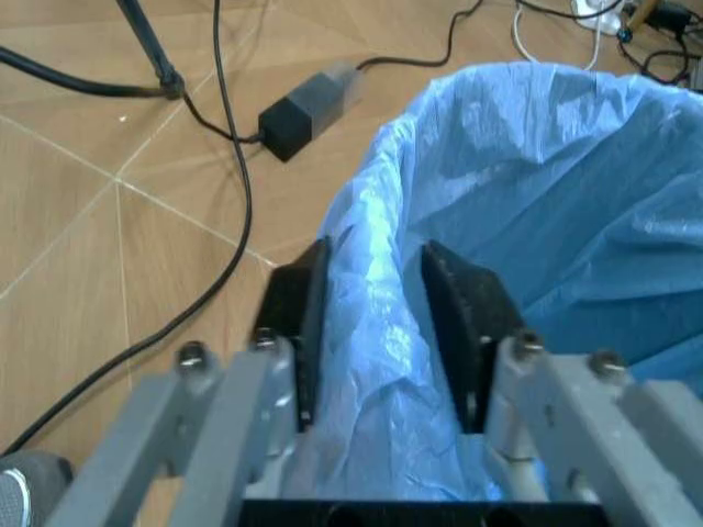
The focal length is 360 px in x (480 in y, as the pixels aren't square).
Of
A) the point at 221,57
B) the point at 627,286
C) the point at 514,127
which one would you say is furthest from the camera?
the point at 221,57

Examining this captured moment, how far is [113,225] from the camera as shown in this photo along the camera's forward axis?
403 millimetres

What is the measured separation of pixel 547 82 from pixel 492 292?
0.348ft

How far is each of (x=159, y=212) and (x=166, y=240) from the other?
0.115ft

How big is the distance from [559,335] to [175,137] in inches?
18.82

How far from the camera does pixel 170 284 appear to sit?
1.252ft

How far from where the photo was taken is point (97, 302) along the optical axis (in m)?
0.360

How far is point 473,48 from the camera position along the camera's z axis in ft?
2.255

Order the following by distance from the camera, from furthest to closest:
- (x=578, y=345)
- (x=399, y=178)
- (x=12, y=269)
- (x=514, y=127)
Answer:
1. (x=12, y=269)
2. (x=578, y=345)
3. (x=514, y=127)
4. (x=399, y=178)

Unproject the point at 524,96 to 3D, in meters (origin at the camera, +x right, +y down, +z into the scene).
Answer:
(0.081, -0.059, 0.164)

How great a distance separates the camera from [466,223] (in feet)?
0.645

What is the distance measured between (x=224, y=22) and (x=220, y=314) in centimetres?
44.4

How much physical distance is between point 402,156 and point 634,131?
12.6 centimetres

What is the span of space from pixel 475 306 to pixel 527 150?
0.103 meters

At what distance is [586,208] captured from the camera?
19.2cm

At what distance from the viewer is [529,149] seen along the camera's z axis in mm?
173

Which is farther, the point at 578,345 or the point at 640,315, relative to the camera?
the point at 578,345

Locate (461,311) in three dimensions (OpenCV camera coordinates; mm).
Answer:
(31, 10, 100)

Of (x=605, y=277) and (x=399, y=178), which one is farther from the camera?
(x=605, y=277)

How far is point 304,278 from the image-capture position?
0.112 meters

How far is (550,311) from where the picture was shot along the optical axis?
0.229 metres

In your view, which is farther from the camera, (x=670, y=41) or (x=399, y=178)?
(x=670, y=41)

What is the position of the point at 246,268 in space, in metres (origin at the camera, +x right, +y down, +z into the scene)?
(-0.119, 0.003, 0.405)
